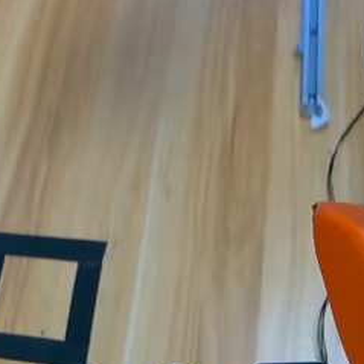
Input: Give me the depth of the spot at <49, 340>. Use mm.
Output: 438mm
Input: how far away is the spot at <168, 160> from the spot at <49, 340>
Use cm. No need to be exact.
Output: 17cm
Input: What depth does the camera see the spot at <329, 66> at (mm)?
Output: 525mm
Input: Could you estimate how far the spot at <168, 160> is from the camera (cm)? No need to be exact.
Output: 50cm
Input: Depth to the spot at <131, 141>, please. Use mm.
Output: 513mm
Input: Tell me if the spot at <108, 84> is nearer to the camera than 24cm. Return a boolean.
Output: false
